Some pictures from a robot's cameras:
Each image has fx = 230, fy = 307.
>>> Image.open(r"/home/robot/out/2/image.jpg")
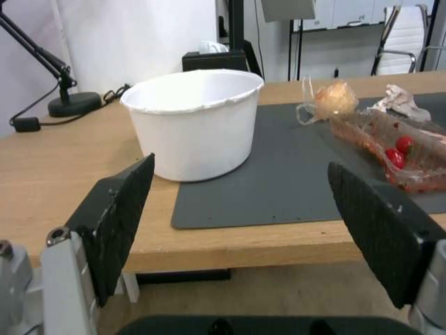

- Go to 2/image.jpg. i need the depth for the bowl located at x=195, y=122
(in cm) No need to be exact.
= 29
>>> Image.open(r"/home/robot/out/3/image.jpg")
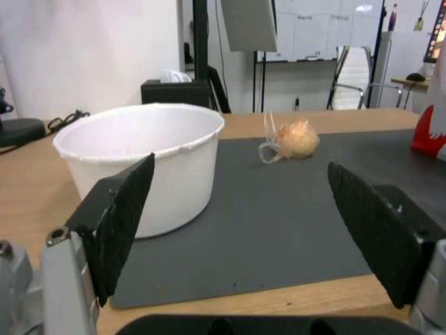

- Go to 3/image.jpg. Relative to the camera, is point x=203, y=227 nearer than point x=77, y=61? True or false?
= true
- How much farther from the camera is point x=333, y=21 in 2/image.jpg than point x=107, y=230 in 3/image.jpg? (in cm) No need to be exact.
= 257
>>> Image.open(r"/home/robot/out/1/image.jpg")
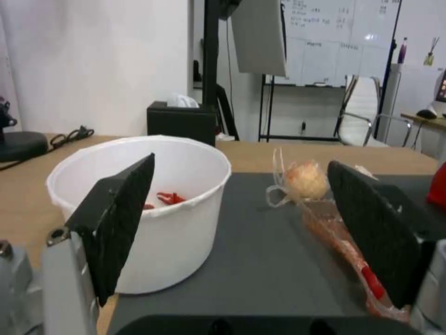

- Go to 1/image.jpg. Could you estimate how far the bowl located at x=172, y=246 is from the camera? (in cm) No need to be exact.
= 24
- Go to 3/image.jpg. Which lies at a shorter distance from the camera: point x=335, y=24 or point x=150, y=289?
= point x=150, y=289
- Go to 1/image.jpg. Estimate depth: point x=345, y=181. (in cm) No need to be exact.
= 11
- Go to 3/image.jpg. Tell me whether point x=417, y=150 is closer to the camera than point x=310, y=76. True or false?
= true
